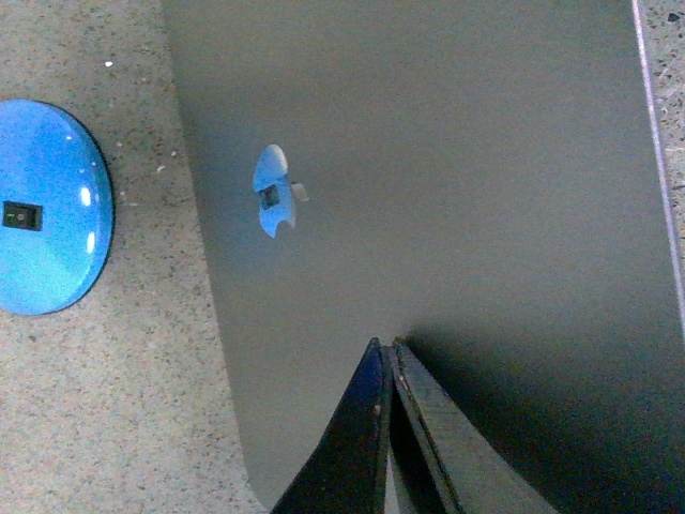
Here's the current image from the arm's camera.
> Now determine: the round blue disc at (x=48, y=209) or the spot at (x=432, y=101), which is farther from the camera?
the round blue disc at (x=48, y=209)
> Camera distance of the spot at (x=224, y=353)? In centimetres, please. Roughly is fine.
~24cm
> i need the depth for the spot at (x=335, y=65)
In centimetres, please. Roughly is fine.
~11cm
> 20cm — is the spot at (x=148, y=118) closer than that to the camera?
nope
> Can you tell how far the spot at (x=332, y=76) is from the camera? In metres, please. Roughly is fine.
~0.11m
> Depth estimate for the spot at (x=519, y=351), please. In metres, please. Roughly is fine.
~0.08m
